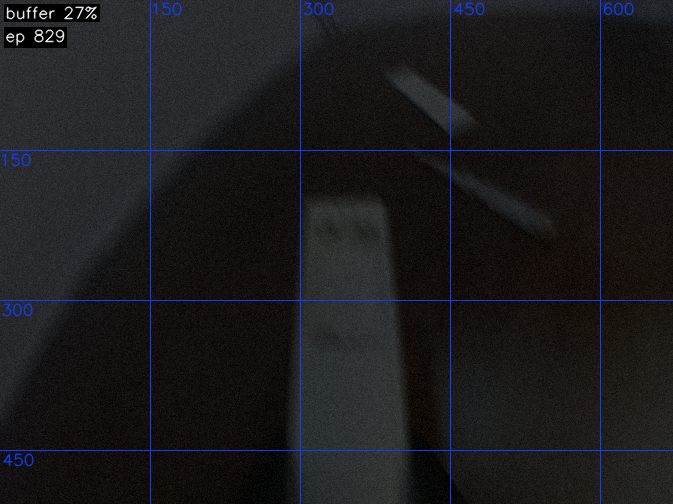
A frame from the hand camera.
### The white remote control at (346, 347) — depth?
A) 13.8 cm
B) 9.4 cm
B) 9.4 cm

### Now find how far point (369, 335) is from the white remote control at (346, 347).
0.8 cm.

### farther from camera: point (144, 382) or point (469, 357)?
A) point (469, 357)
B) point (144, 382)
B) point (144, 382)

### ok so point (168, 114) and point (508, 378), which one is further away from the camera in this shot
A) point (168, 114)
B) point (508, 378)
A) point (168, 114)

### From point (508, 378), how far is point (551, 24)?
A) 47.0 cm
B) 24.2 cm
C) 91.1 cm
A) 47.0 cm

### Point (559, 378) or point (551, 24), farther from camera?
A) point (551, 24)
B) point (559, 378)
A) point (551, 24)

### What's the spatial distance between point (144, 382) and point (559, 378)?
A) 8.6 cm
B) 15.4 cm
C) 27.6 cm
C) 27.6 cm

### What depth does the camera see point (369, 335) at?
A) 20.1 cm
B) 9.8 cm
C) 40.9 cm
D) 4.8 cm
B) 9.8 cm

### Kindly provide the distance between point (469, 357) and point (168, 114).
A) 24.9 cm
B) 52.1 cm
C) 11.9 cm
B) 52.1 cm

